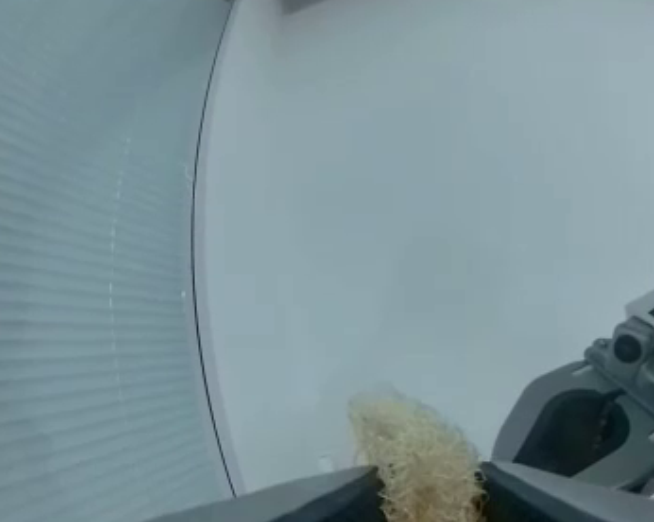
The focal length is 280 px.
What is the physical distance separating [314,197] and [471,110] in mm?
455

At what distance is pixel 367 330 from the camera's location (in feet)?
2.09

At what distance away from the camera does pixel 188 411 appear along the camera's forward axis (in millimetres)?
476

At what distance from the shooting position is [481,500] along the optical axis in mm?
71

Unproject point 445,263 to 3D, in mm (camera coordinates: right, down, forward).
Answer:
(257, -1, 602)

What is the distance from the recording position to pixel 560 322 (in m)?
0.47

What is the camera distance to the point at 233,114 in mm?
780

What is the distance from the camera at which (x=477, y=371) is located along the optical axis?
525mm

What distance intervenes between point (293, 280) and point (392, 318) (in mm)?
257

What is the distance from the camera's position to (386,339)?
61.8 cm

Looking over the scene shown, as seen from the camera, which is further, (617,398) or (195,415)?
(195,415)

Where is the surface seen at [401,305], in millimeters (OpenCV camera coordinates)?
(163, 97, 620)

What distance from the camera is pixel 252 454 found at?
20.32 inches

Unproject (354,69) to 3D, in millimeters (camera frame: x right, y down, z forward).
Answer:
(44, -571, 823)

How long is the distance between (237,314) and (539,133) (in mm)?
831

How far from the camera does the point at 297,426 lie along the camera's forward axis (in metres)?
0.64

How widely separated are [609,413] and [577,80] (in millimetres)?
949

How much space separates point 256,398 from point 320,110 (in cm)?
74.1

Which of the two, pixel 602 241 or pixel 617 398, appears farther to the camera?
pixel 602 241

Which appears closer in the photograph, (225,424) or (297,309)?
(225,424)

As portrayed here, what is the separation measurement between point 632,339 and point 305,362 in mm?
658
